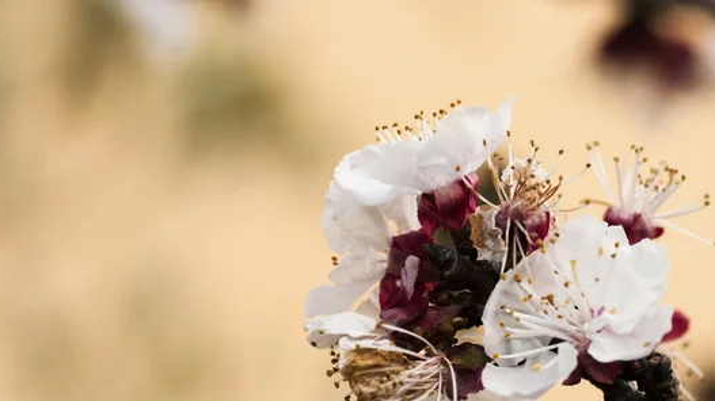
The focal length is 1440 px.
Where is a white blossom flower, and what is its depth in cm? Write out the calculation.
Position in the image: (574, 308)
Opposite edges: (483, 374), (664, 249)
Size in the image = √((664 − 483)² + (374 − 249)²) = 220 px
Physical size ≈ 2.6 cm
Depth = focal length × physical size / size in the image = 1440 × 2.6 / 220 = 17.0 cm
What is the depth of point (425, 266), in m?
0.178
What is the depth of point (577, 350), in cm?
16.9
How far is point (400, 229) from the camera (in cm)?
19.0
